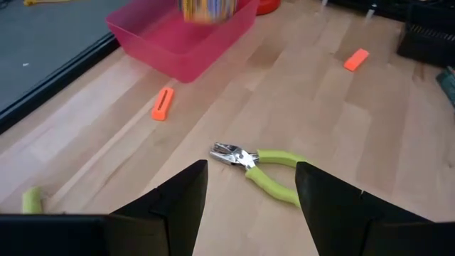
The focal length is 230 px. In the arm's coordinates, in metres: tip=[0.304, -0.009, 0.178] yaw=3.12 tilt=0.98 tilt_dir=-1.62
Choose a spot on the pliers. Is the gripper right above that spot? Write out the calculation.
Pliers: pixel (229, 153)
Spot straight below the gripper: (231, 244)
Gap right in the picture ≈ -0.002 m
Gap up in the picture ≈ 0.110 m
Picture right, in the arm's axes = (cos(yaw), sin(yaw)) = (cos(3.12), sin(3.12)) = (-1.000, 0.022)
Picture up, in the arm's axes = (-sin(yaw), cos(yaw)) = (-0.022, -1.000)
Move = gap right * picture right + gap up * picture up = -0.002 * (-1.000, 0.022) + 0.110 * (-0.022, -1.000) = (0.000, -0.110) m
Target = tip + move = (0.304, -0.009) + (0.000, -0.110) = (0.304, -0.119) m
Distance to move = sqrt(0.000^2 + (-0.110)^2) = 0.110 m
Lined up (within 0.02 m)? 0.110 >= 0.02, so no
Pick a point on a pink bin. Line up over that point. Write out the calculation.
Pink bin: pixel (179, 46)
Spot straight below the gripper: (231, 244)
Gap right in the picture ≈ -0.105 m
Gap up in the picture ≈ 0.357 m
Picture right, in the arm's axes = (cos(yaw), sin(yaw)) = (cos(3.12), sin(3.12)) = (-1.000, 0.022)
Picture up, in the arm's axes = (-sin(yaw), cos(yaw)) = (-0.022, -1.000)
Move = gap right * picture right + gap up * picture up = -0.105 * (-1.000, 0.022) + 0.357 * (-0.022, -1.000) = (0.097, -0.359) m
Target = tip + move = (0.304, -0.009) + (0.097, -0.359) = (0.401, -0.368) m
Distance to move = sqrt(0.097^2 + (-0.359)^2) = 0.372 m
Lined up to begin with (within 0.02 m)? 0.372 >= 0.02, so no
